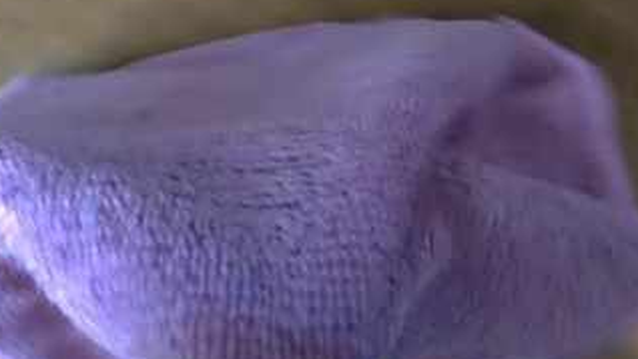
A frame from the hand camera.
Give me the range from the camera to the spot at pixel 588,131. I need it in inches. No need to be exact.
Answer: 9 inches
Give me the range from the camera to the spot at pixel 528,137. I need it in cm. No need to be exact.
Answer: 22 centimetres
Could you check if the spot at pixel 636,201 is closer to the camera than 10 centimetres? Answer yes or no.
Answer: No
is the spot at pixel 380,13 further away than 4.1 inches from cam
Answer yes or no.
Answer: Yes
